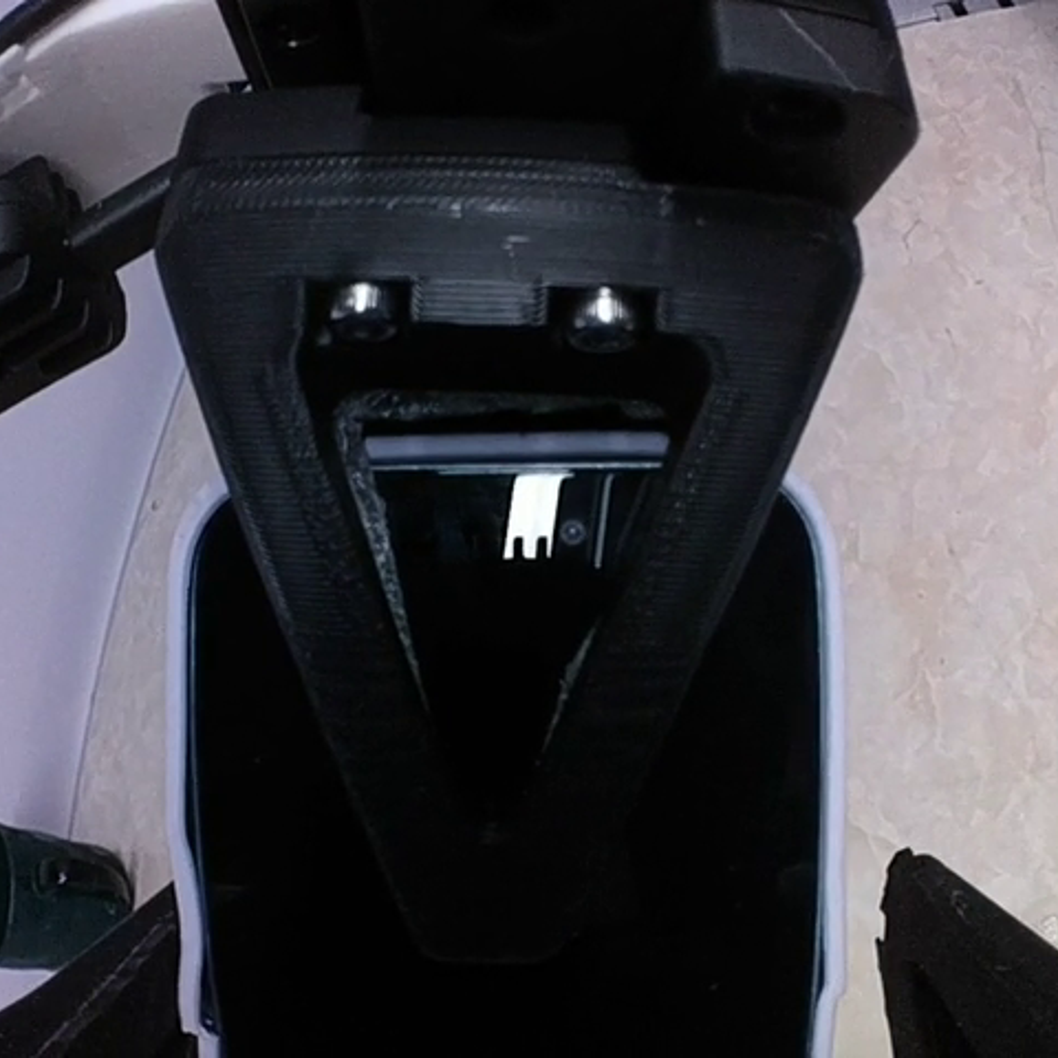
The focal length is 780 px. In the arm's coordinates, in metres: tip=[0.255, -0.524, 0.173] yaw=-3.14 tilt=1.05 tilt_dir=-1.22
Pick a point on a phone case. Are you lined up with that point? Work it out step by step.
Phone case: at (827, 730)
Where the gripper would land, going straight down: (556, 915)
Gap right in the image ~ 0.040 m
Gap up in the image ~ 0.018 m
Image right, in the arm's axes = (cos(yaw), sin(yaw)) = (cos(-3.14), sin(-3.14)) = (-1.000, -0.002)
Image up, in the arm's axes = (-sin(yaw), cos(yaw)) = (0.002, -1.000)
Move = gap right * image right + gap up * image up = 0.040 * (-1.000, -0.002) + 0.018 * (0.002, -1.000) = (-0.040, -0.018) m
New position = tip + move = (0.255, -0.524) + (-0.040, -0.018) = (0.215, -0.542) m
Distance to move = sqrt((-0.040)**2 + (-0.018)**2) = 0.044 m
Lined up (within 0.02 m)? 0.044 >= 0.02, so no
